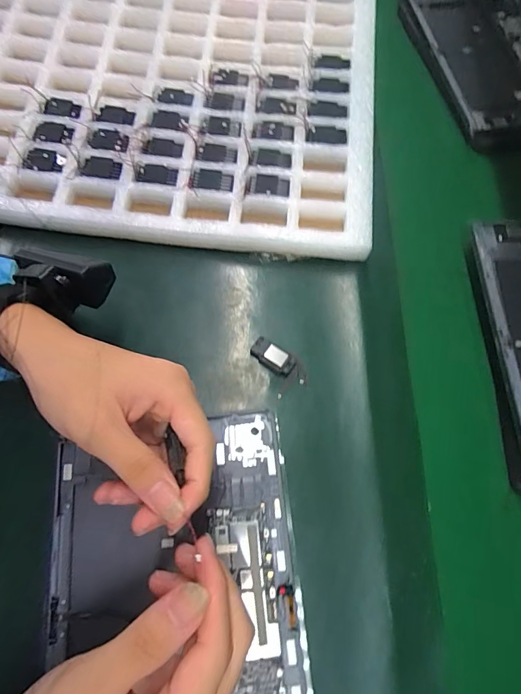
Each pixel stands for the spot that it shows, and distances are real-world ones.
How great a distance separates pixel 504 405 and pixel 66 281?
0.36 meters

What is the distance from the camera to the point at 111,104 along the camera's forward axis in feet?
1.36

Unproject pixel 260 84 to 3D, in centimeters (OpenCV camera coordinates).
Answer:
(0.0, -28.0, 42.9)

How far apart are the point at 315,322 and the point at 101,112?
30.7 cm

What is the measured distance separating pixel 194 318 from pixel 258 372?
77 mm

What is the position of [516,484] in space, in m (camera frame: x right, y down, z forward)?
(0.204, 0.110, 0.320)

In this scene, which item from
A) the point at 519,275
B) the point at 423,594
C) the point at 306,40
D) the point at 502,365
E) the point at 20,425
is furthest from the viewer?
the point at 20,425

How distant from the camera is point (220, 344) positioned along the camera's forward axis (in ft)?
1.18

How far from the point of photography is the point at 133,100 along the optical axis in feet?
1.36

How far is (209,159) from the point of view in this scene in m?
0.39

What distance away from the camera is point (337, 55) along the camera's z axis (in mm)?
447

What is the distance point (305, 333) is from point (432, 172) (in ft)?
1.05

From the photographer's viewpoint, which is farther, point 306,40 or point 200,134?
point 306,40

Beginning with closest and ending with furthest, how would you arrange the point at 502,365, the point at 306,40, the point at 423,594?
1. the point at 423,594
2. the point at 502,365
3. the point at 306,40

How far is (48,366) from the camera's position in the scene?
220 mm

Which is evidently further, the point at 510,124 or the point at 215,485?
the point at 510,124

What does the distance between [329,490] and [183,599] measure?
18.1cm

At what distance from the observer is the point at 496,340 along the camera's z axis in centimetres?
35.0

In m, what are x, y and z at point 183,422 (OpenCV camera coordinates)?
(-0.042, 0.041, 0.218)

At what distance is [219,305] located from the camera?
37.0 centimetres

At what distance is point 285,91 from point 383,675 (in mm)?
524

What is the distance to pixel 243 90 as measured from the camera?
1.409ft

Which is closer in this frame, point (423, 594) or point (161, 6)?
point (423, 594)
